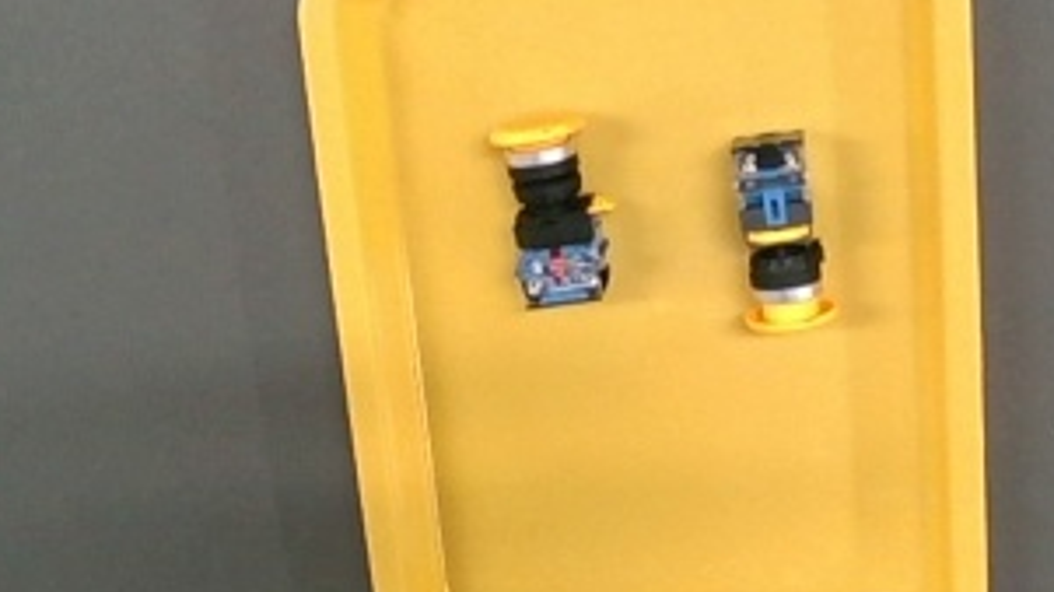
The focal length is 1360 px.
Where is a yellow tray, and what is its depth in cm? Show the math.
Position in the image: (621, 495)
Endpoints: (338, 314), (978, 278)
Span in the image = √((978 - 338)² + (314 - 278)²) = 641 px
True span ≈ 26.3 cm
Depth = focal length · true span / span in the image = 1360 · 26.3 / 641 = 55.8 cm
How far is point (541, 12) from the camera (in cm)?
56.1
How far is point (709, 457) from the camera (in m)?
0.597
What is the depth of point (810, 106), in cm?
56.2
